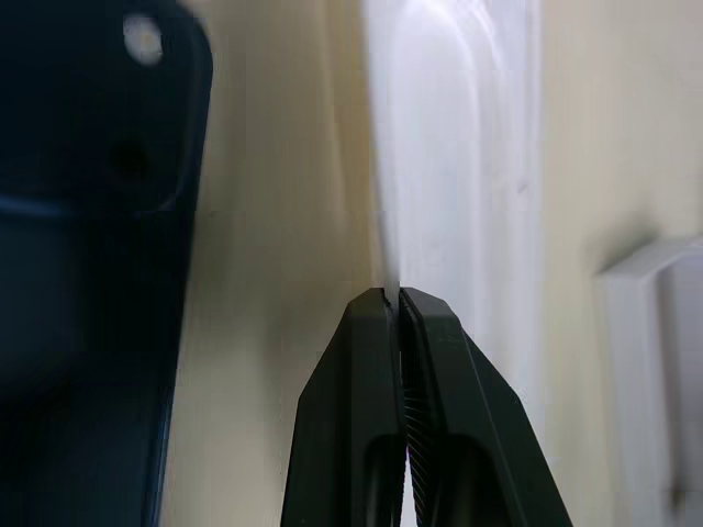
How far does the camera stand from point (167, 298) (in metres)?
0.087

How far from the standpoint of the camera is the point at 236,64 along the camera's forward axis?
9.6 cm

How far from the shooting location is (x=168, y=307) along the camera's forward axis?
0.286ft

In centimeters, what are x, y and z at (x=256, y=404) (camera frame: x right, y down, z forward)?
(-2.2, 3.2, 9.8)

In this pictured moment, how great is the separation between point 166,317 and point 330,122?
63 mm

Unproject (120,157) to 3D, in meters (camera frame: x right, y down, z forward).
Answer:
(-0.044, -0.020, 0.081)

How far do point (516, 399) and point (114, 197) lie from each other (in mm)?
79

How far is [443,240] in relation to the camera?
0.457ft

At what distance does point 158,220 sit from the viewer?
86mm

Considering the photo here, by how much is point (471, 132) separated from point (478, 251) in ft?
0.135

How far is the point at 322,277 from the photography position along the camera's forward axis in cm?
11.1

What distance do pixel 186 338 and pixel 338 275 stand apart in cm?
4.2

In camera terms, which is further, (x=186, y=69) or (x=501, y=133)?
(x=501, y=133)

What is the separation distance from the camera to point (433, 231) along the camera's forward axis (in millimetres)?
136

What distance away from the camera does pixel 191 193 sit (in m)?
0.090

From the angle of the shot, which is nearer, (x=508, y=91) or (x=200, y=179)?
(x=200, y=179)

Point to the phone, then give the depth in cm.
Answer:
(88, 221), 7.8 cm

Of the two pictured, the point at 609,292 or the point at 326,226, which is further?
the point at 609,292
